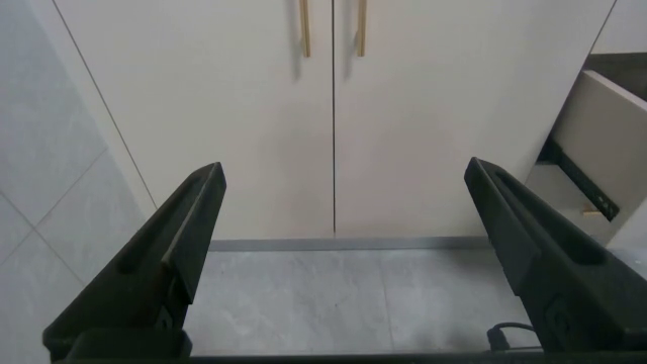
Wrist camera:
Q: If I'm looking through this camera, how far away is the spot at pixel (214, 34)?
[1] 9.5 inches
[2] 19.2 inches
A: [2]
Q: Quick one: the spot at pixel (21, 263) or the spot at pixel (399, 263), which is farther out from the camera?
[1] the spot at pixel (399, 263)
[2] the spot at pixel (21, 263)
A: [1]
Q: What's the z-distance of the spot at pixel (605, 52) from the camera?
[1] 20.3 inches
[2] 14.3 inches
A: [1]
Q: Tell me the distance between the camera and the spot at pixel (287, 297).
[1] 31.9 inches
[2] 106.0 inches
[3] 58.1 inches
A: [1]
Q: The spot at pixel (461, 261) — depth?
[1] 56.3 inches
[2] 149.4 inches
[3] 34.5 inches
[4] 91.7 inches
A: [3]
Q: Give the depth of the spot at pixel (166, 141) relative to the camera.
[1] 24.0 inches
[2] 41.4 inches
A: [1]
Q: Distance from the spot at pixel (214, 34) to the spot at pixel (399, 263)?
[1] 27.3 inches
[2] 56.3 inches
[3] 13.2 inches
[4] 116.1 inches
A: [1]
